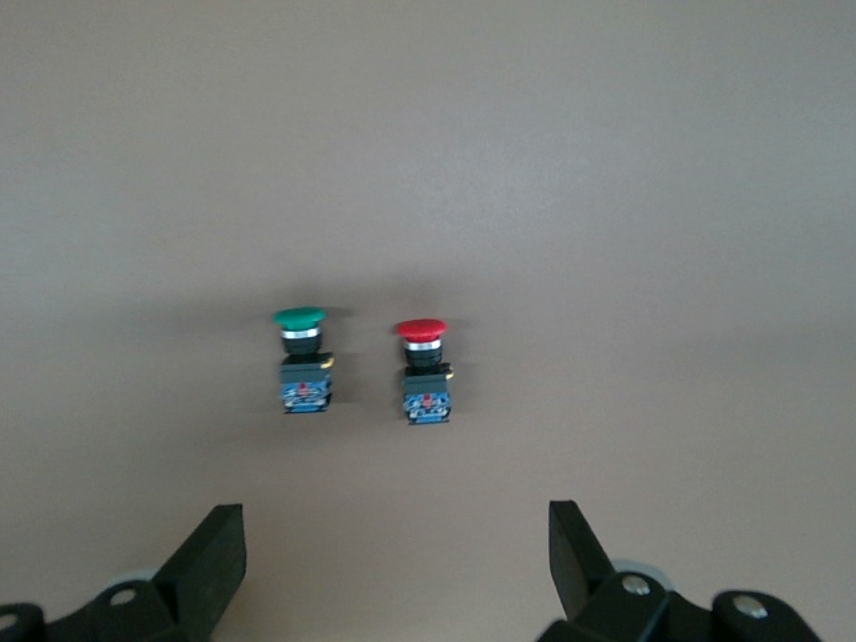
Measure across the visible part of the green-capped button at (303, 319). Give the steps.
True size ≈ 3.6 cm
Edges: (274, 319), (323, 319)
Apparent size = 323 − 274 = 49 px
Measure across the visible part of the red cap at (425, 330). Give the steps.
True size ≈ 3.7 cm
Edges: (399, 333), (447, 328)
Apparent size = √((447 − 399)² + (333 − 328)²) = 48 px
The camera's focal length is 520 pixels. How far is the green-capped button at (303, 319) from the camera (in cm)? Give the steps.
Depth = focal length × true size ÷ apparent size = 520 × 3.6 ÷ 49 = 38.2 cm
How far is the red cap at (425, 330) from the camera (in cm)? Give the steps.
Depth = focal length × true size ÷ apparent size = 520 × 3.7 ÷ 48 = 40.1 cm
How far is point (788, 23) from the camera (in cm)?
38.8
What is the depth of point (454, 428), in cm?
43.5
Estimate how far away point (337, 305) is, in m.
0.415
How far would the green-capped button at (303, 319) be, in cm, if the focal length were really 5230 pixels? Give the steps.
Depth = focal length × true size ÷ apparent size = 5230 × 3.6 ÷ 49 = 384.2 cm
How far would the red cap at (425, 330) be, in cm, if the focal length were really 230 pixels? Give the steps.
Depth = focal length × true size ÷ apparent size = 230 × 3.7 ÷ 48 = 17.7 cm
